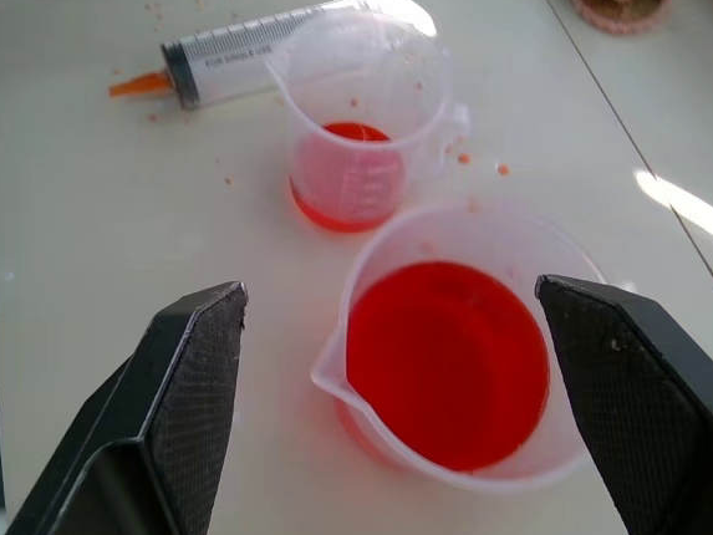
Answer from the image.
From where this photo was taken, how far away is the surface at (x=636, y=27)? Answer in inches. 14.6 inches
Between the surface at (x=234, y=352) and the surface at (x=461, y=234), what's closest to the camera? The surface at (x=234, y=352)
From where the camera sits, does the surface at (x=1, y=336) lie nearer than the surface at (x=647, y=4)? Yes
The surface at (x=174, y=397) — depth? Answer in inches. 2.5 inches
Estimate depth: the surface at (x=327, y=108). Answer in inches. 10.1 inches
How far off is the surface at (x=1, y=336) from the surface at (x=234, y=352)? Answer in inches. 8.0 inches
